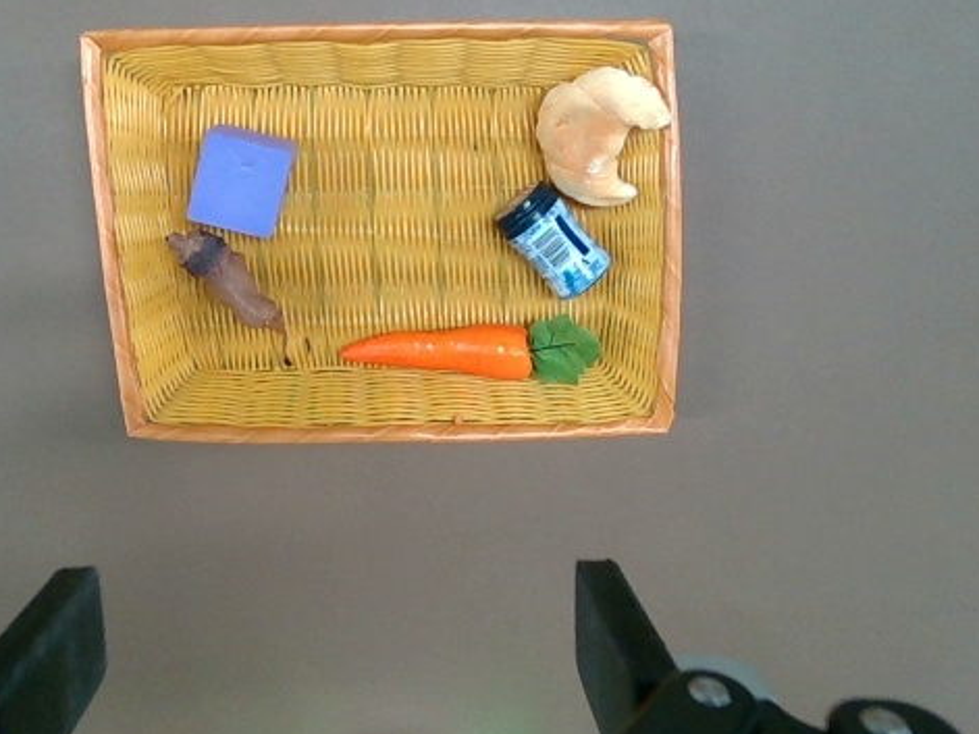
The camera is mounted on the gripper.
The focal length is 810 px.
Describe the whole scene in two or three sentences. A rectangular yellow wicker basket with a light brown rim sits on a plain grey surface. Inside are a blue-purple block, a brown toy animal, an orange carrot with green leaves, a blue container with a dark lid, and a croissant-shaped item. Two dark gripper fingers reach in from the bottom of the view.
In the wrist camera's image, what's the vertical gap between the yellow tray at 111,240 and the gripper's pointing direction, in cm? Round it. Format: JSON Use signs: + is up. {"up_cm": 4}
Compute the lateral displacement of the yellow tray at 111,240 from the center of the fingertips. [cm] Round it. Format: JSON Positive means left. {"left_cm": 18}
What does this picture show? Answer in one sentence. A yellow woven basket on a grey surface holds several assorted items, with dark gripper fingers visible at the bottom of the view.
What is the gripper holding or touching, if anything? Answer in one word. Nothing
